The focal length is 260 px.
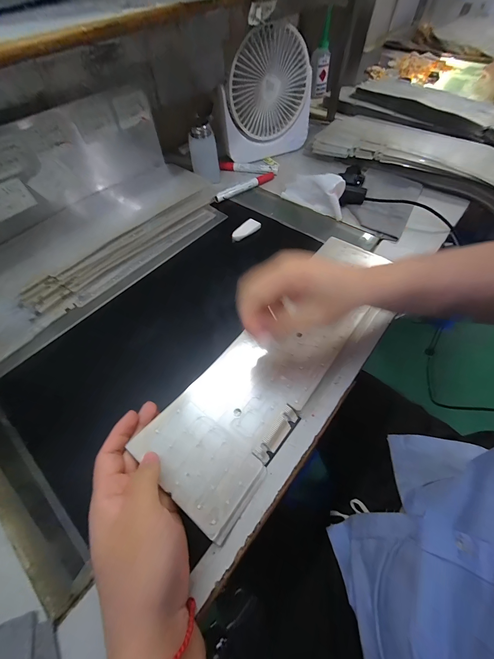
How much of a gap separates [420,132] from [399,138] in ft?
0.276

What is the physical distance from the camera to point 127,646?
15.6 centimetres

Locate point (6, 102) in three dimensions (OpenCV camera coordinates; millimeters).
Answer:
(-218, -206, 233)

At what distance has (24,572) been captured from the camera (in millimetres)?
225

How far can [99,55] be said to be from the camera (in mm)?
258

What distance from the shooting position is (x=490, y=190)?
0.472 meters

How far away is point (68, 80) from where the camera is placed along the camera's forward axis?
9.96 inches

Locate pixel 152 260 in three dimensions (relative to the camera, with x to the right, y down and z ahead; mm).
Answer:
(-155, -113, 421)

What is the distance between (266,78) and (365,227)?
34.4cm

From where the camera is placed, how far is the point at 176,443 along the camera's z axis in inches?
9.93

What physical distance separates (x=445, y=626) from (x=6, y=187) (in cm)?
71.4

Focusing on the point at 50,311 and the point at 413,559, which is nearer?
the point at 413,559

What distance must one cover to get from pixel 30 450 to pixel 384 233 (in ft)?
1.902

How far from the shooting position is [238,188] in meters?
0.517

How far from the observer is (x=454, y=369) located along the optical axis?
616 mm

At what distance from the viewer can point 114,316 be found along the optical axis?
0.386 metres

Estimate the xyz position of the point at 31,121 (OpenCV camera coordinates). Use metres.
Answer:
(-0.287, -0.277, 0.341)

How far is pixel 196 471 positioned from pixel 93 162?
489 mm

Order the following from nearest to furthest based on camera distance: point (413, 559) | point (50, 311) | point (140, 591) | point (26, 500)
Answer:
point (140, 591), point (26, 500), point (413, 559), point (50, 311)

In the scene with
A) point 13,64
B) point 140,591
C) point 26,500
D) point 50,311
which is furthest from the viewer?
point 50,311

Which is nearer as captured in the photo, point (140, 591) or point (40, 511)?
point (140, 591)

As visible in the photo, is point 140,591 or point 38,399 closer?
point 140,591

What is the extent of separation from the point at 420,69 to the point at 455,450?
1.283 m
